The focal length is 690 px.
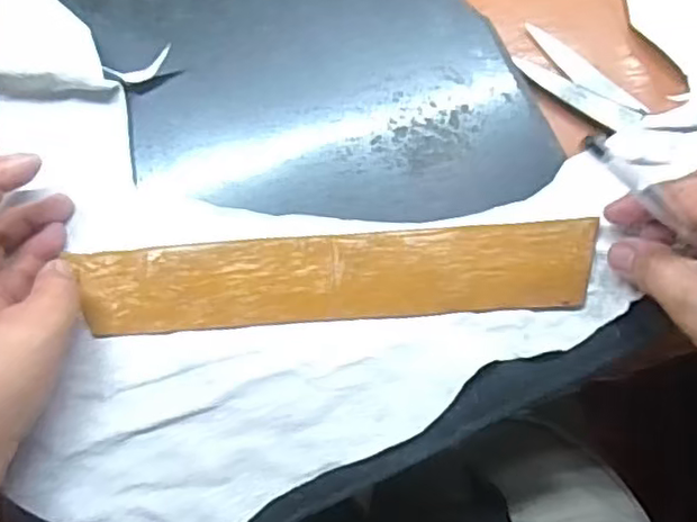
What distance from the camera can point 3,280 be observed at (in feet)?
1.111

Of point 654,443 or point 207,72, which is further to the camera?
point 654,443

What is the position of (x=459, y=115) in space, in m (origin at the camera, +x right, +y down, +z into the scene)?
(0.059, -0.078, 0.371)

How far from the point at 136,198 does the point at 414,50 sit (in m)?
0.169

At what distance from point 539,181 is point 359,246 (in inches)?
3.97

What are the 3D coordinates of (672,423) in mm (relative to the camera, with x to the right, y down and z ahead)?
(333, 167, 710)

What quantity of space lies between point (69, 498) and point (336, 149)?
0.725 ft

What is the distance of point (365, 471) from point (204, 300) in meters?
0.118

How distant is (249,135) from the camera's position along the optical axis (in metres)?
0.373

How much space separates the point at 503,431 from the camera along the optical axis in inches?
18.02

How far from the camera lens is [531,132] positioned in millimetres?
369

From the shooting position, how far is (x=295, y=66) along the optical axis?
0.379 meters

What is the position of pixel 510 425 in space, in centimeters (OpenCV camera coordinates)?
(10.8, 11.0, 46.1)

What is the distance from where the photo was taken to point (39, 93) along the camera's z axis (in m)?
0.361

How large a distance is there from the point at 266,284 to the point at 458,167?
11.8 cm

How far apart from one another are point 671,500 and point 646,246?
0.489 metres

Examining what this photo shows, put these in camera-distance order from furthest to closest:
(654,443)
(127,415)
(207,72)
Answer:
1. (654,443)
2. (207,72)
3. (127,415)

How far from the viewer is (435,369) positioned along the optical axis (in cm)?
34.4

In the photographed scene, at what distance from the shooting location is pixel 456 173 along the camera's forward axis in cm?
36.8

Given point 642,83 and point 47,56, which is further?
point 642,83

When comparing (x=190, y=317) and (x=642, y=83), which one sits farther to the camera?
(x=642, y=83)

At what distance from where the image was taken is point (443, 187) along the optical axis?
1.205ft

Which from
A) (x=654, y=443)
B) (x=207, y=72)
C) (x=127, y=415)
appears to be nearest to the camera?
(x=127, y=415)
